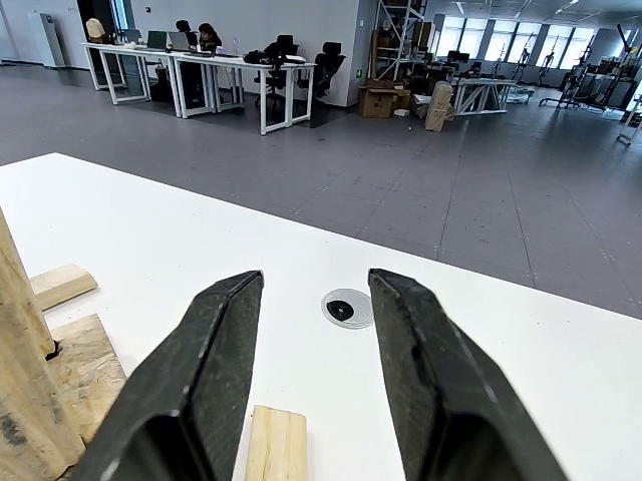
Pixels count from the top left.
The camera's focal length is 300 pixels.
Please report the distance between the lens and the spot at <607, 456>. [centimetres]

It's 21.5 cm away.

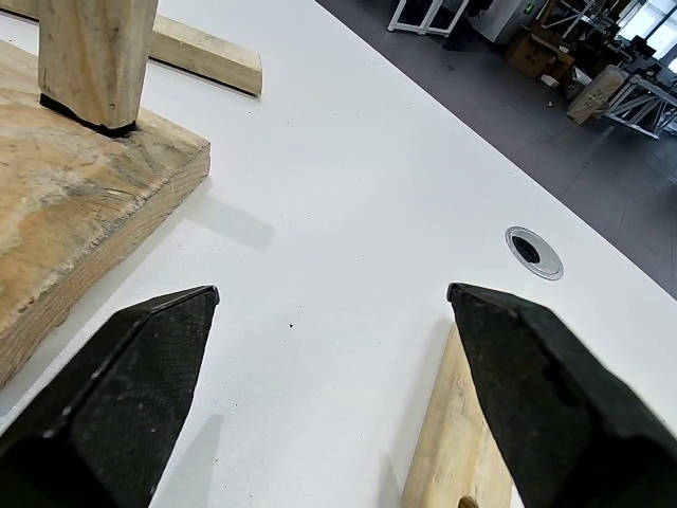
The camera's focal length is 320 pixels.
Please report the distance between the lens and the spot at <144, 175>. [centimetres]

It's 15.4 cm away.

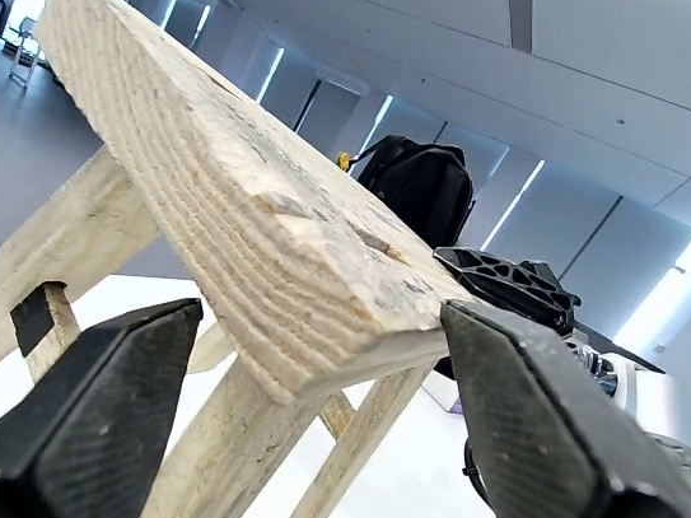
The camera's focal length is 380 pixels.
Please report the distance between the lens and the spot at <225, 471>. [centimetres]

It's 9.7 cm away.

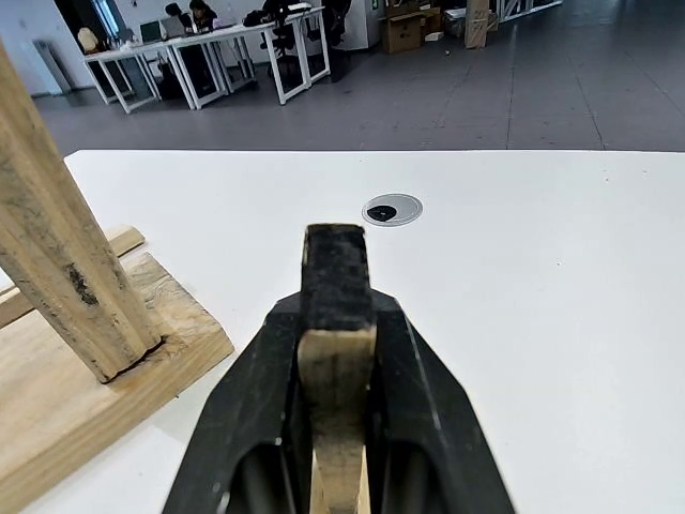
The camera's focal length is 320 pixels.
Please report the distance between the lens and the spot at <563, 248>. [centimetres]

It's 24.3 cm away.

